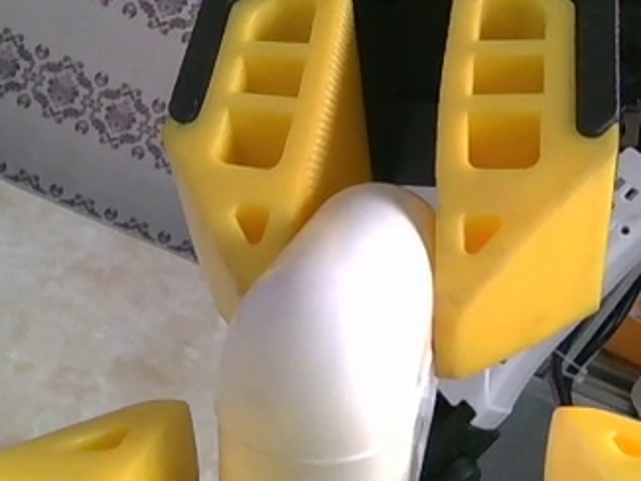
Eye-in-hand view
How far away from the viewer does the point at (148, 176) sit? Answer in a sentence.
Along the camera's viewing axis, the point at (148, 176) is 80.2 centimetres out.
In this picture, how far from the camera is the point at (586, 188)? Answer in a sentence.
The distance between the lens and the point at (586, 188) is 10.5 centimetres.
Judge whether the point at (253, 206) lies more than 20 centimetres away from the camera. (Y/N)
N.
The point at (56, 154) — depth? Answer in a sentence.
From where the picture was taken, the point at (56, 154) is about 79.4 centimetres away.
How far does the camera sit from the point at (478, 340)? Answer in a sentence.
The camera is separated from the point at (478, 340) by 10.6 centimetres.
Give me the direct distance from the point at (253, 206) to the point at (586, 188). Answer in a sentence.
Measured point to point, the point at (253, 206) and the point at (586, 188) are 4.7 centimetres apart.
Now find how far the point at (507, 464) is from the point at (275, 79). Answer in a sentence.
A straight line from the point at (275, 79) to the point at (507, 464) would be 67.2 centimetres long.
